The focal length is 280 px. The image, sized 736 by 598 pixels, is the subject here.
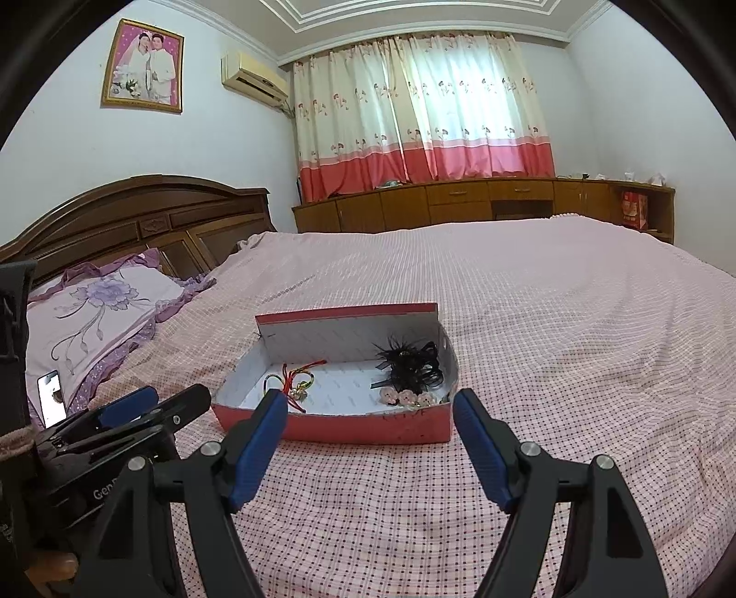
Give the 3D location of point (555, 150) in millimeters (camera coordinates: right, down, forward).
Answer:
(1739, -1574, 1845)

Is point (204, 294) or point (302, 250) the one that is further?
point (302, 250)

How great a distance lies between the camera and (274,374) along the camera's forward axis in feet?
1.348

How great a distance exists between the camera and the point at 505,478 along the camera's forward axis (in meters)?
0.066

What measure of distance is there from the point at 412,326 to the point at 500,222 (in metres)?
1.027

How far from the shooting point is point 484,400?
0.287 metres

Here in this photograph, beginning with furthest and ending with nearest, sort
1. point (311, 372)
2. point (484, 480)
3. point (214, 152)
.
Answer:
point (214, 152) > point (311, 372) > point (484, 480)

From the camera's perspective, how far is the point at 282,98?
1.855 m

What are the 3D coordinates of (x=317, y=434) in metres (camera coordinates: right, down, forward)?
(-0.052, 0.116, 0.267)

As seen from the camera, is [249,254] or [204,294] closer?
[204,294]

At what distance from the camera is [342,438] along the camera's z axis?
0.264 meters

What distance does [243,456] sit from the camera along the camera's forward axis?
73mm

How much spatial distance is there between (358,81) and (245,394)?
9.175 feet

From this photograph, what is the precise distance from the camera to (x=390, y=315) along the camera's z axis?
0.375m

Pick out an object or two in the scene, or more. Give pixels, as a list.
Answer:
- phone [50,398]
- purple flowered pillow [96,313]

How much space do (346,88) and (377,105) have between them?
37.1 centimetres

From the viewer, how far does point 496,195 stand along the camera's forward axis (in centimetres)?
195.9

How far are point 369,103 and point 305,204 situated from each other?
1137 mm
